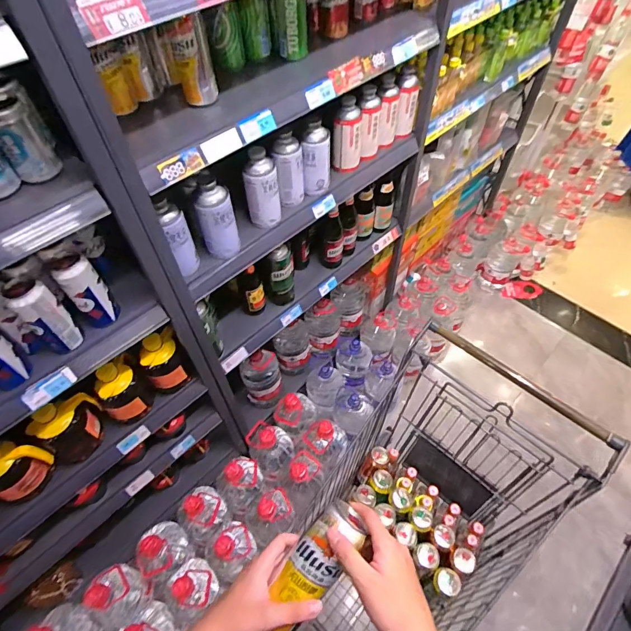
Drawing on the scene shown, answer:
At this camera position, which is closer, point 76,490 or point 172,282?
point 172,282

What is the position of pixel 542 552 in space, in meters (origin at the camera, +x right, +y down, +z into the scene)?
(0.880, 0.919, 1.567)

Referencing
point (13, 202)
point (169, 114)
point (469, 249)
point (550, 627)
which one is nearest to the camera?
point (13, 202)

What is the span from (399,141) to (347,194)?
0.23 metres

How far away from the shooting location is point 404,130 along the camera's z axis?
119.6 centimetres

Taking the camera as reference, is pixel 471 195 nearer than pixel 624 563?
No

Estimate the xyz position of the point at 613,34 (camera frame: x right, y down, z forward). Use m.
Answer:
(1.464, -1.376, 1.983)

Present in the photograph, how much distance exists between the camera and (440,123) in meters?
1.29

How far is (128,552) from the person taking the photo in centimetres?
135.2

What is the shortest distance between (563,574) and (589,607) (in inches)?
4.45

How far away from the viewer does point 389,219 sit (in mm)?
1428

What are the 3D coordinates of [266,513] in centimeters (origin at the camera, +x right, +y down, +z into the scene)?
(-15.1, 61.3, 124.9)

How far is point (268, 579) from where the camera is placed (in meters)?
0.49

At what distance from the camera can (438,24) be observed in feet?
3.27

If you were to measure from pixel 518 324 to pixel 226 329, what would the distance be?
154.1cm

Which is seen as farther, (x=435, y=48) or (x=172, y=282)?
(x=435, y=48)

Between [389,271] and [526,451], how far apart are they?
952 millimetres

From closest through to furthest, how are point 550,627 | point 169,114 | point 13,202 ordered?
point 13,202
point 169,114
point 550,627

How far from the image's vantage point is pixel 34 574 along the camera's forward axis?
3.441 ft

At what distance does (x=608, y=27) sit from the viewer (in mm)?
1920

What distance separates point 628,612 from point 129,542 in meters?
1.62

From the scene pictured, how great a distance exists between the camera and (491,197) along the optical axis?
7.088 ft

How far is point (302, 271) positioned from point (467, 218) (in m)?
1.24
